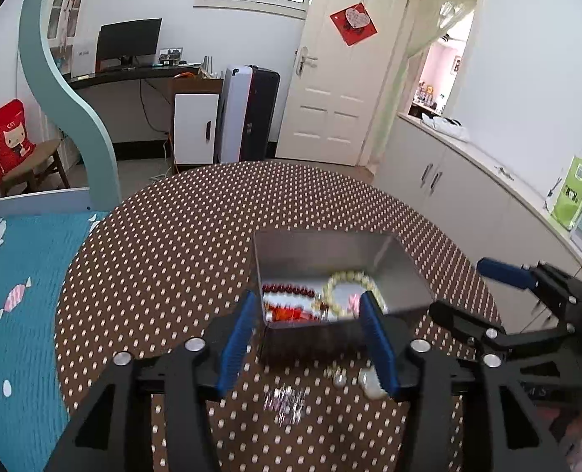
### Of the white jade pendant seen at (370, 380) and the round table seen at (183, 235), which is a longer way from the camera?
The round table.

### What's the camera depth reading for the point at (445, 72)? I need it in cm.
Approximately 330 centimetres.

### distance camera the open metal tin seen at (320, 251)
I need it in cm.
Approximately 25 centimetres.

